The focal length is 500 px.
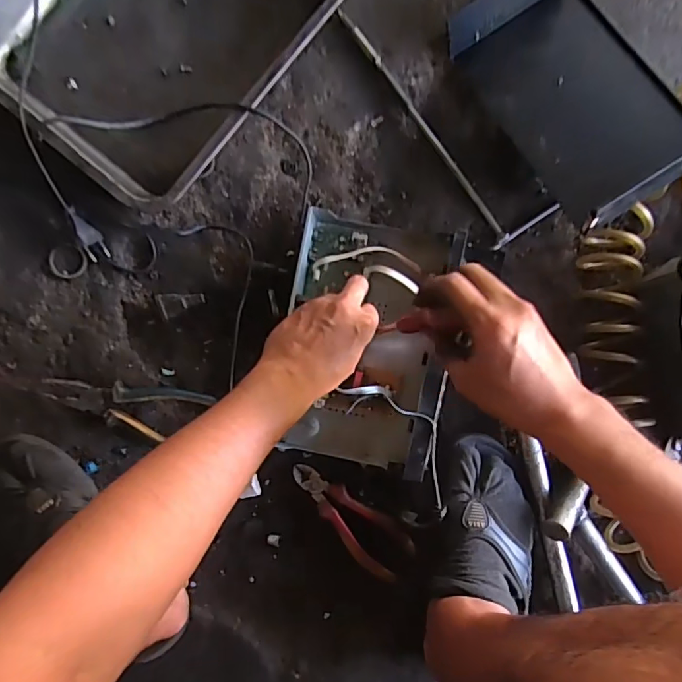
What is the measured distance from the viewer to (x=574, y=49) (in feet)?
1.96

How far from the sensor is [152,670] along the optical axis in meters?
0.60

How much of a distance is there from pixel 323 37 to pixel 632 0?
1.174 feet

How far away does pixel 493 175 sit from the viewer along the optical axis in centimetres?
60.8

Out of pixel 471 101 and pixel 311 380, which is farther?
pixel 471 101

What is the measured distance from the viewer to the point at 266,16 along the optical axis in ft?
2.11

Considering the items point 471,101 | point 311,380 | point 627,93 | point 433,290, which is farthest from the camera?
point 471,101

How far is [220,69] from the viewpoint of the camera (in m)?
0.64

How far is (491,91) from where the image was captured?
2.031 feet

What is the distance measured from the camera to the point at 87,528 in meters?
0.30

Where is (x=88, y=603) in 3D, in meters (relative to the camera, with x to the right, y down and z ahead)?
(-0.138, 0.146, 0.269)

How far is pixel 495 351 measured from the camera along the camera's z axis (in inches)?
14.33

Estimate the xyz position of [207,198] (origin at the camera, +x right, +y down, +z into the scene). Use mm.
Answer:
(-146, -152, 624)

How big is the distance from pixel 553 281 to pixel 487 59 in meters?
0.26

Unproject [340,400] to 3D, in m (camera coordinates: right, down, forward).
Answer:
(0.002, 0.074, 0.582)

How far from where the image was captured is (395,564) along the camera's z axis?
55.8 centimetres

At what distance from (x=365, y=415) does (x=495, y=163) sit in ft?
1.07

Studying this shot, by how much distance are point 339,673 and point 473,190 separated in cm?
59.6

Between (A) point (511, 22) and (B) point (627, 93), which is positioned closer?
(B) point (627, 93)

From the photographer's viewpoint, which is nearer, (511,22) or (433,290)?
(433,290)

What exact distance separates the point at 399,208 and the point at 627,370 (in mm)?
329

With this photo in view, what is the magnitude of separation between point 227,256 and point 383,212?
18.9cm

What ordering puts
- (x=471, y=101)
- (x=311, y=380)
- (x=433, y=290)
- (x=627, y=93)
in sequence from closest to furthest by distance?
(x=433, y=290), (x=311, y=380), (x=627, y=93), (x=471, y=101)
